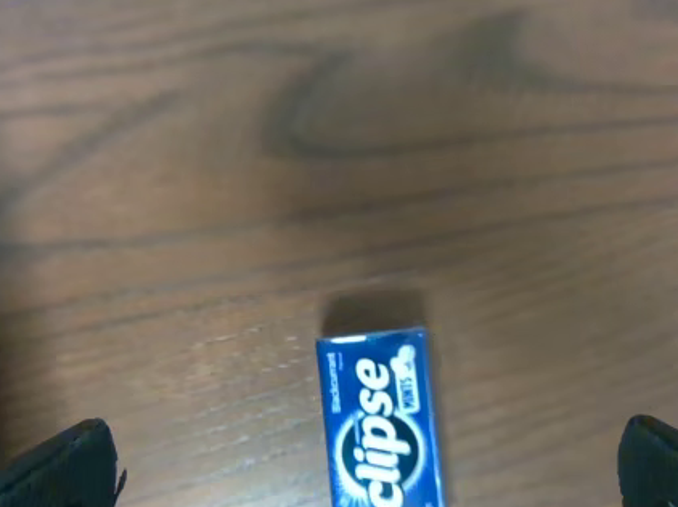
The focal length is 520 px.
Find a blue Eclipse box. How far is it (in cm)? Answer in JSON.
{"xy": [373, 365], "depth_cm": 18.1}
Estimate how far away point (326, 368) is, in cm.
18.1
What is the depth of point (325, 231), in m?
0.210
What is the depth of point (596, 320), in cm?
20.5
